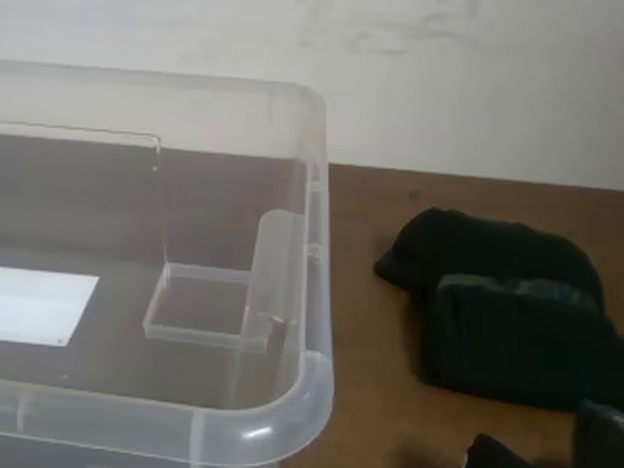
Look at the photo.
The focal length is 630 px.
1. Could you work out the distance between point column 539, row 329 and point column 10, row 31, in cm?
51.4
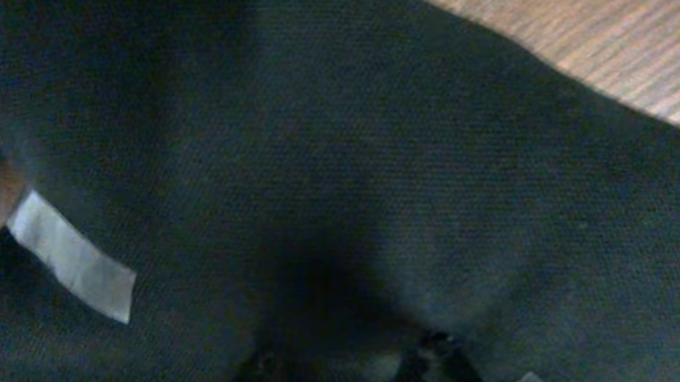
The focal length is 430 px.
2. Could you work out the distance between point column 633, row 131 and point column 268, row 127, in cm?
9.0
